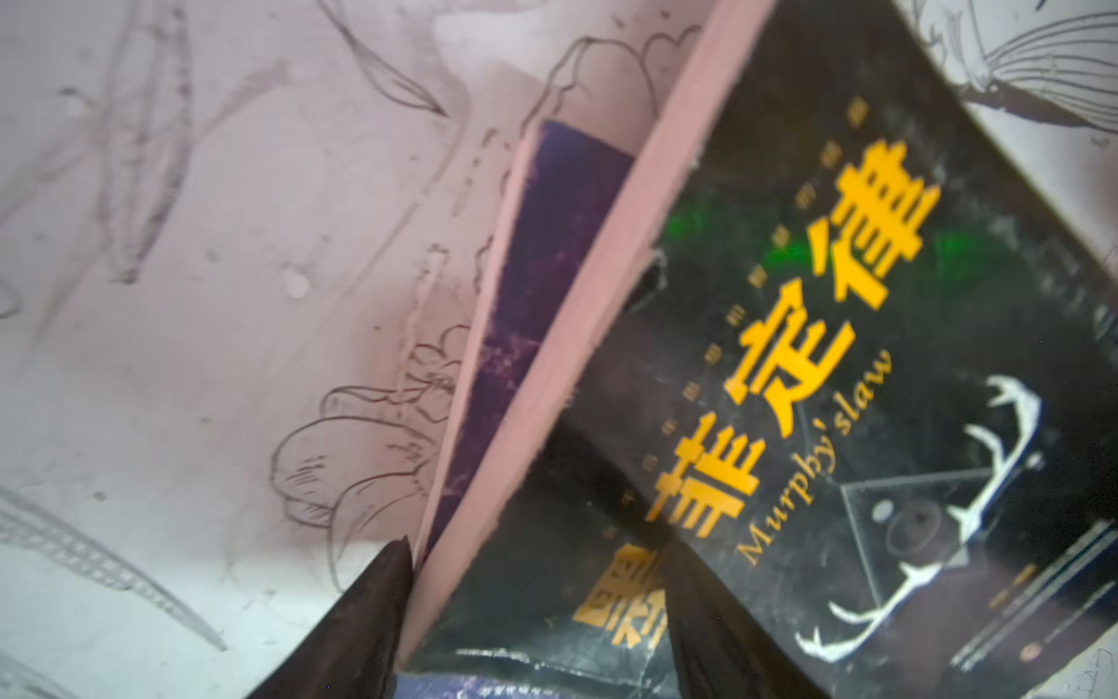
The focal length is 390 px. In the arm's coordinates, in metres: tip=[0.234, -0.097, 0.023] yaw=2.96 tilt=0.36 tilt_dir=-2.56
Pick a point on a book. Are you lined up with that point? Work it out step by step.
Book: at (848, 401)
Going straight down, the gripper lands at: (534, 568)
Offset right in the picture ≈ 0.076 m
Offset up in the picture ≈ 0.037 m
Picture right, in the arm's axes = (cos(yaw), sin(yaw)) = (cos(2.96), sin(2.96)) = (-0.984, 0.181)
Picture up, in the arm's axes = (-sin(yaw), cos(yaw)) = (-0.181, -0.984)
Move = offset right × picture right + offset up × picture up = 0.076 × (-0.984, 0.181) + 0.037 × (-0.181, -0.984) = (-0.081, -0.023) m
Goal = tip + move = (0.234, -0.097) + (-0.081, -0.023) = (0.153, -0.120) m
Distance to move = √((-0.081)² + (-0.023)²) = 0.084 m
Lined up (within 0.02 m)? 0.084 ≥ 0.02, so no
